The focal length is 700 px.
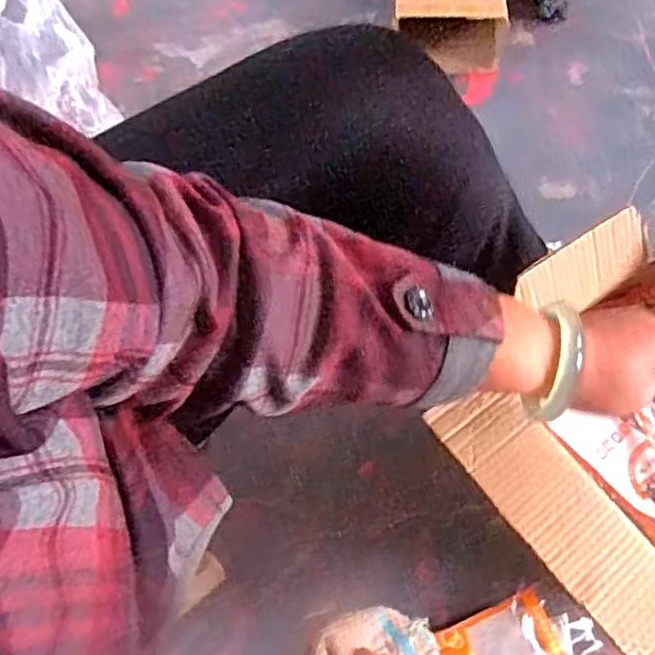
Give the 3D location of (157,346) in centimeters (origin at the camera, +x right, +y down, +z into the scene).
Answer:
(-6.5, 0.7, 28.7)

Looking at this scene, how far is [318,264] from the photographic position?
13.68 inches

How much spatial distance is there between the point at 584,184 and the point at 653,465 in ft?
1.264

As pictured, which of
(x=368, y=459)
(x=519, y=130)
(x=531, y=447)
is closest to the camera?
(x=531, y=447)

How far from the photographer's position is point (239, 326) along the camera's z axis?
33.4cm

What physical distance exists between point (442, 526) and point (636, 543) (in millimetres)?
245

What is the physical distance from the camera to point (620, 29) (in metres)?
0.857

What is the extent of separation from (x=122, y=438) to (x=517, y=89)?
2.235 feet

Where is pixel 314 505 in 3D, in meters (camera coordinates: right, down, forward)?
(-0.009, 0.192, 0.762)

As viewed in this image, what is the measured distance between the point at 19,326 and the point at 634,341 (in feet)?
1.088

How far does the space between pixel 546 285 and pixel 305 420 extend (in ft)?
1.099

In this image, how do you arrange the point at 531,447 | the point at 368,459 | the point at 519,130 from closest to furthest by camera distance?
the point at 531,447
the point at 368,459
the point at 519,130

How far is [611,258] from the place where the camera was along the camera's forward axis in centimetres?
55.5

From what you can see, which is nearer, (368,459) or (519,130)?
(368,459)

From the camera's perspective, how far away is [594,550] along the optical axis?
51.1 centimetres

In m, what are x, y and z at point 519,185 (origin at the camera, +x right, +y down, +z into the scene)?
(0.241, -0.176, 0.836)

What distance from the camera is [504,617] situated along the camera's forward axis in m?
0.666

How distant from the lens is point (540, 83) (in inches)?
33.46

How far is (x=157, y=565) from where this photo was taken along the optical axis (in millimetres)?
388

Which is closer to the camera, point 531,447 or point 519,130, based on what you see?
point 531,447

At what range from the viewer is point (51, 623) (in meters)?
0.225

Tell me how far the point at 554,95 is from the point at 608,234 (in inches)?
14.87
